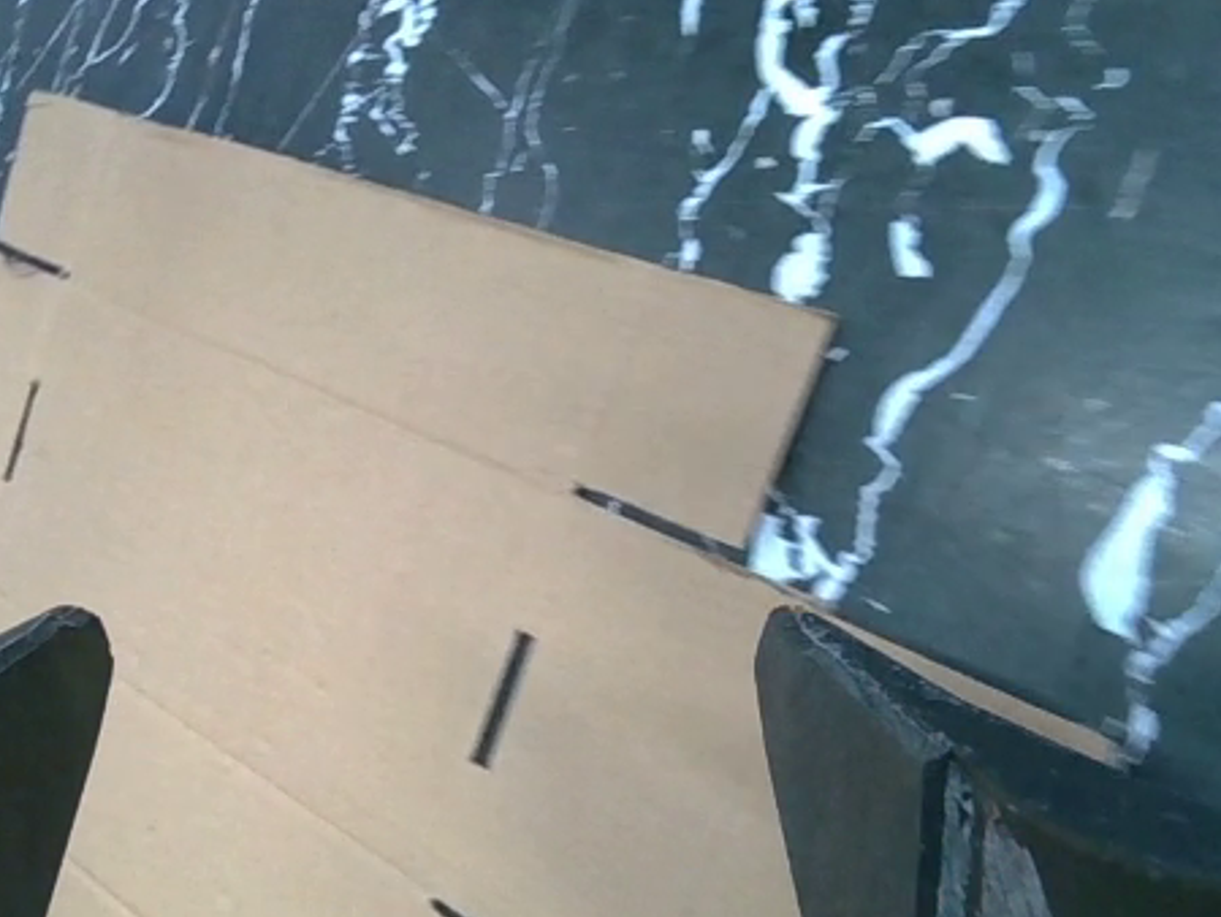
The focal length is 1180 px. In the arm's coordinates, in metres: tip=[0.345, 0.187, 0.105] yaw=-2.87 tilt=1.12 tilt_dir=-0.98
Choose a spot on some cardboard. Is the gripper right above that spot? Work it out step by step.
Cardboard: pixel (248, 430)
Where the gripper would land: (693, 646)
Error right in the image ≈ -0.112 m
Error up in the image ≈ 0.055 m
Image right, in the arm's axes = (cos(yaw), sin(yaw)) = (cos(-2.87), sin(-2.87)) = (-0.963, -0.268)
Image up, in the arm's axes = (-sin(yaw), cos(yaw)) = (0.268, -0.963)
Move = error right × image right + error up × image up = -0.112 × (-0.963, -0.268) + 0.055 × (0.268, -0.963) = (0.123, -0.023) m
New position = tip + move = (0.345, 0.187) + (0.123, -0.023) = (0.468, 0.164) m
Length of the move = √(0.123² + (-0.023)²) = 0.125 m
Lined up (within 0.02 m)? 0.125 ≥ 0.02, so no
